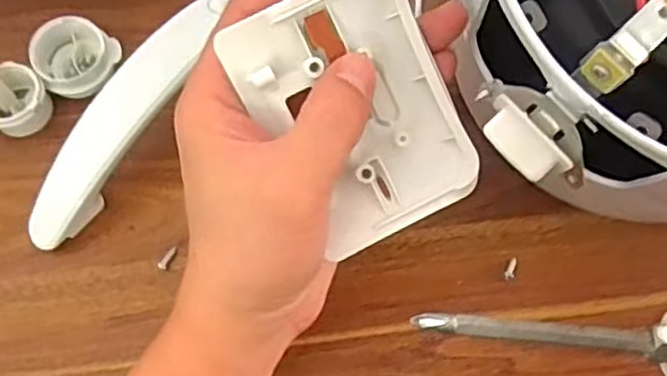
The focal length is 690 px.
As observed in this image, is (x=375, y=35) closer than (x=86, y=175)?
Yes

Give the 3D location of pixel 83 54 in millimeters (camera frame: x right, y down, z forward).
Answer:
(-136, -73, 376)

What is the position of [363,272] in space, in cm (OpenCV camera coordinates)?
(1.5, 4.1, 34.2)

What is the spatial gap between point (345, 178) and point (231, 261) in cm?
5.6

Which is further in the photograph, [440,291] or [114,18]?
[114,18]

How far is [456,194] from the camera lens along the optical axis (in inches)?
10.63

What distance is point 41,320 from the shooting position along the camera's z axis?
0.34 metres

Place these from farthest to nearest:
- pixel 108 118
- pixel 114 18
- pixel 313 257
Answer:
pixel 114 18 → pixel 108 118 → pixel 313 257

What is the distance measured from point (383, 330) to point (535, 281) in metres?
0.08

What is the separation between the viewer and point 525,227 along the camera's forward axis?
349mm

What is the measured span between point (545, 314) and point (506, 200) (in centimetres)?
6.0

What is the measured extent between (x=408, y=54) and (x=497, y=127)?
4.8cm

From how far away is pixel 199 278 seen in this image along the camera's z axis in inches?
10.38

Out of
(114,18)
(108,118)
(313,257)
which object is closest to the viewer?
(313,257)

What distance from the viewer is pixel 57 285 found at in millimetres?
344

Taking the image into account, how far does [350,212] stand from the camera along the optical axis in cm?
27.4

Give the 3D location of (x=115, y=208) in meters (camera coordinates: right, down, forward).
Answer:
(-0.112, 0.010, 0.356)

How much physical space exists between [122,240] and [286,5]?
163 mm

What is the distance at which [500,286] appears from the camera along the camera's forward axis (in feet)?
1.11

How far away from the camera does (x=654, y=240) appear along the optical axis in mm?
338

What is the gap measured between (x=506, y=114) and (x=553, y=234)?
0.12 metres

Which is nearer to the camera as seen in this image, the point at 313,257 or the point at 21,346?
the point at 313,257

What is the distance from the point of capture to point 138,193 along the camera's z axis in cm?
35.9
